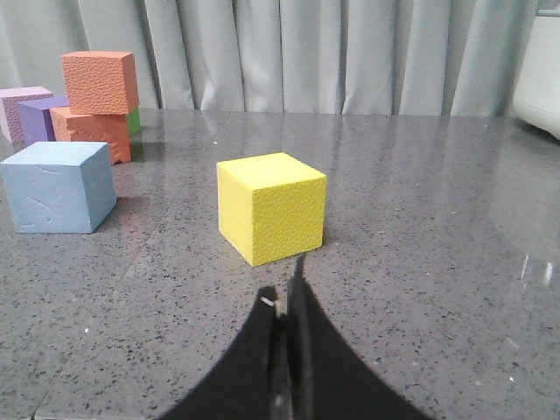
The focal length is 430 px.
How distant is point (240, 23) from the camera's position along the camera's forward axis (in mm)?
721

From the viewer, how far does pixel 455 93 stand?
29.36 inches

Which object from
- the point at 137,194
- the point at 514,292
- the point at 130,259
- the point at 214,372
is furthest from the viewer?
the point at 137,194

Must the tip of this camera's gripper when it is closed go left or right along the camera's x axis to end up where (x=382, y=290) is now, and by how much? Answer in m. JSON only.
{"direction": "right", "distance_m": 0.066}

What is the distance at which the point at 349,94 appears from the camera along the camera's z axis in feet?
2.441

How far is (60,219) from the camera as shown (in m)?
0.343

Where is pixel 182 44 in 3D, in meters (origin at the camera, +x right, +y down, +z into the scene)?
(-0.161, -0.263, 0.733)

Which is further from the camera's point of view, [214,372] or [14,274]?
[14,274]

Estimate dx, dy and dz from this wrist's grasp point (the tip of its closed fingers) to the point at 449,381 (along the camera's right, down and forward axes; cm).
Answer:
(8.2, 5.8, 9.8)

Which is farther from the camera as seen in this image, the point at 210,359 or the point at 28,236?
the point at 28,236

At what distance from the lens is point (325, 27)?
0.704 metres

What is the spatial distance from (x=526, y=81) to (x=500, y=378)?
1.806ft

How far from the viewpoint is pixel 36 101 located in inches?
20.40

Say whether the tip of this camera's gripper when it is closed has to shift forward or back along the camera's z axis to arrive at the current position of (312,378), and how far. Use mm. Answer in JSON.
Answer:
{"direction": "back", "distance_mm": 45}

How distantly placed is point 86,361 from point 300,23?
0.618 metres

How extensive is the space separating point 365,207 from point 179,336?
0.727 ft

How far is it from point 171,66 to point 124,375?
0.621m

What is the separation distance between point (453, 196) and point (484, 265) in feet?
0.424

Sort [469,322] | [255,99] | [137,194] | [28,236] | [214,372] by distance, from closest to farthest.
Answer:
[214,372] < [469,322] < [28,236] < [137,194] < [255,99]

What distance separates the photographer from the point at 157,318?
10.04 inches

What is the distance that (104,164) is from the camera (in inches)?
14.57

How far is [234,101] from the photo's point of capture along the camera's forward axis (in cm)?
75.9

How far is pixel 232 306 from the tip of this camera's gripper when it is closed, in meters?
0.156

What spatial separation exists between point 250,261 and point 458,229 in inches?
7.14

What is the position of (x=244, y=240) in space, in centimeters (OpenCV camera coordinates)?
(-2.3, 2.9, 30.8)

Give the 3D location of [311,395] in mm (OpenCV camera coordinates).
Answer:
(5, 30, 66)
